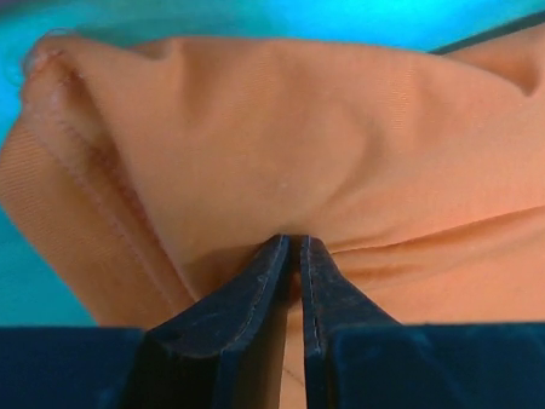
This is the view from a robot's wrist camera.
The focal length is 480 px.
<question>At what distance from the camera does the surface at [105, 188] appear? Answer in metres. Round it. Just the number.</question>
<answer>0.13</answer>
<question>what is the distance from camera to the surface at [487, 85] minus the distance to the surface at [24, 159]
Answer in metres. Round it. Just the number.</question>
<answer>0.02</answer>
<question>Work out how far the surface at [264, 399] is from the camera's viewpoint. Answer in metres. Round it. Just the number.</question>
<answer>0.10</answer>
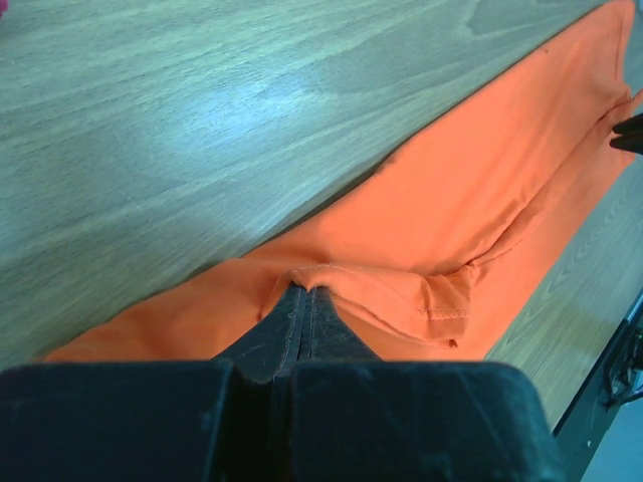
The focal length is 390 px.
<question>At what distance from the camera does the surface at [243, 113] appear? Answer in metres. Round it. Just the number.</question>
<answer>0.19</answer>
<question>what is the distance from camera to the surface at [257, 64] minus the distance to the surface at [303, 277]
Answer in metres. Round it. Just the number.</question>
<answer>0.04</answer>
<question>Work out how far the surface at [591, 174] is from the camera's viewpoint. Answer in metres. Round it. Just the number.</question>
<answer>0.44</answer>
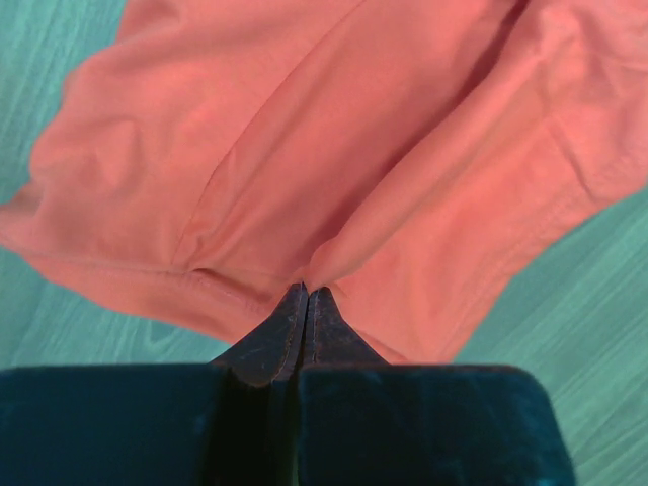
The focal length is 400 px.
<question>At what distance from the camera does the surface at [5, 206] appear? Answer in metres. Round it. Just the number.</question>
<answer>0.16</answer>
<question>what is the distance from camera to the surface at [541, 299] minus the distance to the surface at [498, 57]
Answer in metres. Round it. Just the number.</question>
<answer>0.05</answer>
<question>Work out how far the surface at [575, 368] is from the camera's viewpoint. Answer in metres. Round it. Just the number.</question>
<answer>0.24</answer>
